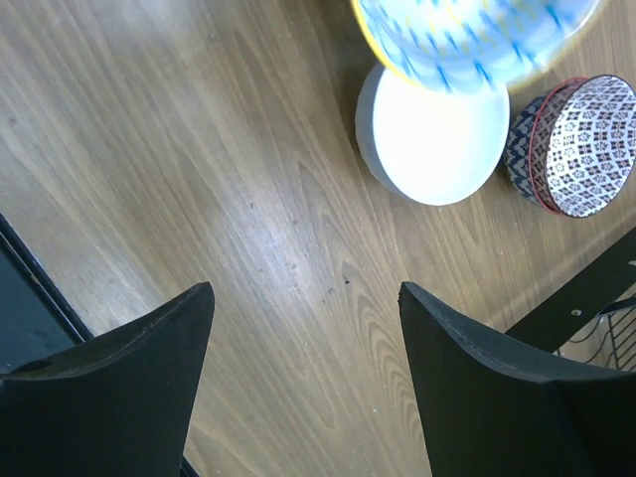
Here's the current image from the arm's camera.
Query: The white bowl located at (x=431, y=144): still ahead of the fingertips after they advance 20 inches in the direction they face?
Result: no
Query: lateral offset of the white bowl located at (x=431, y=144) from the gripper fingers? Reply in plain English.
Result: About 3.6 inches right.
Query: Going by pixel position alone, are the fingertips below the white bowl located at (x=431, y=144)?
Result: Yes.
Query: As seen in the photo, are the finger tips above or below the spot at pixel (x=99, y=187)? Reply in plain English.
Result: The finger tips appear below the spot at pixel (x=99, y=187) in the photo.
